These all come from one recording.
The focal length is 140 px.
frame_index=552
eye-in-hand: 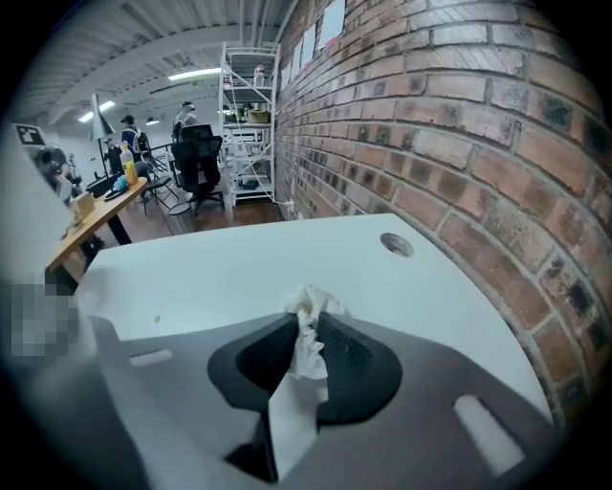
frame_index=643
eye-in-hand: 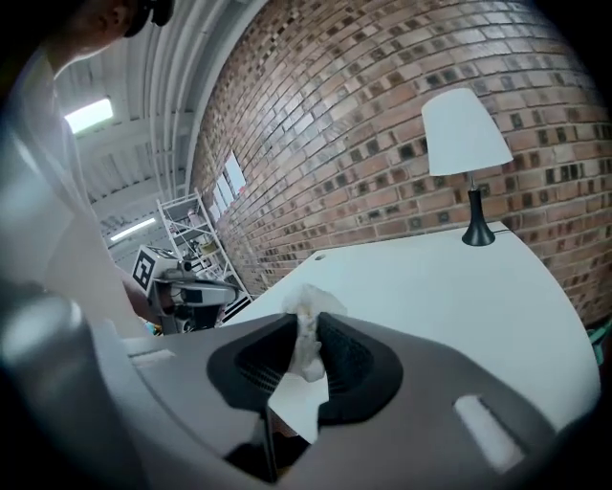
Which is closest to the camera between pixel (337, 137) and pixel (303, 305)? pixel (303, 305)
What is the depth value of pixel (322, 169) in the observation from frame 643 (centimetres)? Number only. 59.5
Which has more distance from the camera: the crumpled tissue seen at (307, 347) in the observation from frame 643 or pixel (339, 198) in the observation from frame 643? pixel (339, 198) in the observation from frame 643
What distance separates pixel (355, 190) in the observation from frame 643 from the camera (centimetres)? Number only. 54.7
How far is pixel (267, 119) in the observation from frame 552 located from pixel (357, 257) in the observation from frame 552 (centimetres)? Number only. 199.9
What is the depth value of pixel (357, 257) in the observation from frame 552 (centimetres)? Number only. 18.1
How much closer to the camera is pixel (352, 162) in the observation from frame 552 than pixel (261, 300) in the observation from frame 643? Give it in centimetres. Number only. 8.5
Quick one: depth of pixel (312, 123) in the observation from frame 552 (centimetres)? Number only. 60.8
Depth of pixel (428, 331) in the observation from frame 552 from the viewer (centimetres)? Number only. 10.5
